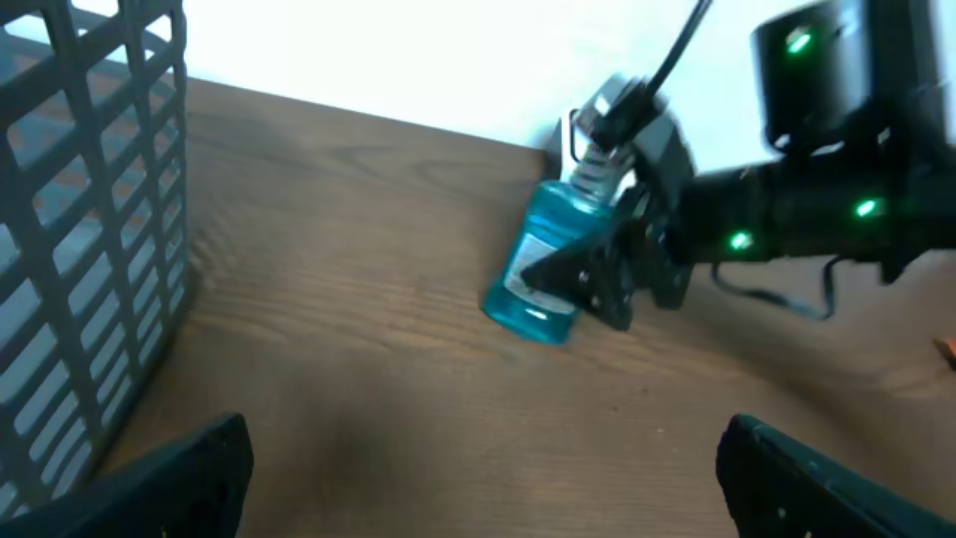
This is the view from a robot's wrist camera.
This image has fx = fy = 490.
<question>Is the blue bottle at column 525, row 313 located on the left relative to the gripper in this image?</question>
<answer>no</answer>
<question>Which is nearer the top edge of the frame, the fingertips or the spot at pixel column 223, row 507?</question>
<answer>the fingertips</answer>
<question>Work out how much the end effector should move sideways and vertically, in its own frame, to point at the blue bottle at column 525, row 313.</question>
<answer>right: 4 centimeters, then down: 14 centimeters</answer>
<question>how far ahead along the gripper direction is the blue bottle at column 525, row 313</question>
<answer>about 27 centimeters</answer>
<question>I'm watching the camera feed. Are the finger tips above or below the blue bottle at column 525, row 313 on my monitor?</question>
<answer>below</answer>
